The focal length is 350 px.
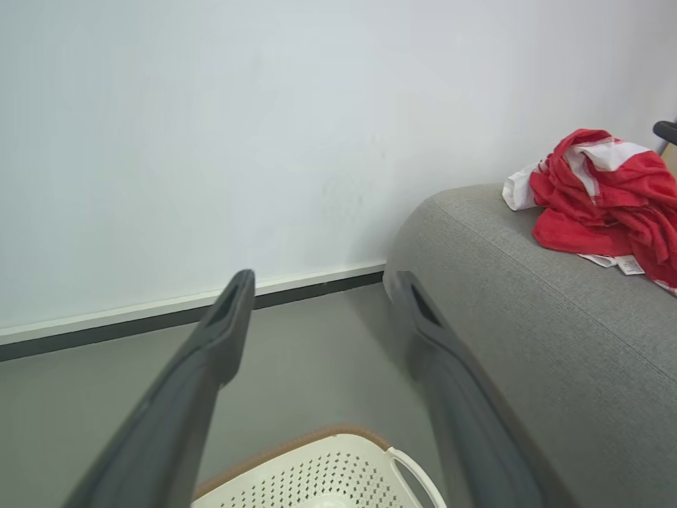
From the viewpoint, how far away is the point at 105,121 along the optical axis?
443 millimetres

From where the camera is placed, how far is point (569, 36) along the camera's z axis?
752 mm

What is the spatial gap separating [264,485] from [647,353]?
480 mm

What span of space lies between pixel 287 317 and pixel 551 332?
1.646 feet

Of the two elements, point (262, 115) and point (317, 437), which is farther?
point (262, 115)

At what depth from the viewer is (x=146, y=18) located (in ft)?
1.345

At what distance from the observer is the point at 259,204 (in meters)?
0.624

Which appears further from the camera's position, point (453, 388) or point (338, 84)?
point (338, 84)

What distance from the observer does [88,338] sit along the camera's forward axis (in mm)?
590

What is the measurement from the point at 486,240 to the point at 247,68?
1.451 ft

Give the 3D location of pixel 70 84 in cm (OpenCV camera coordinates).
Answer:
(-33.4, -21.3, 40.4)

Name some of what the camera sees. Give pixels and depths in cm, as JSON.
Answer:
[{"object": "basket", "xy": [326, 480], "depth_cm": 46.2}, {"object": "seat", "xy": [573, 338], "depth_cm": 42.8}]

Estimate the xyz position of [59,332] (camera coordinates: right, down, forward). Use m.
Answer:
(-0.481, 0.136, 0.547)

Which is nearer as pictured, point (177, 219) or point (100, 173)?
point (100, 173)

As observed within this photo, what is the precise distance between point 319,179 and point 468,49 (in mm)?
372

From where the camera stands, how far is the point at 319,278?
2.558 feet

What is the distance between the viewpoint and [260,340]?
27.21 inches

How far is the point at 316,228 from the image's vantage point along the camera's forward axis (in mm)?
716
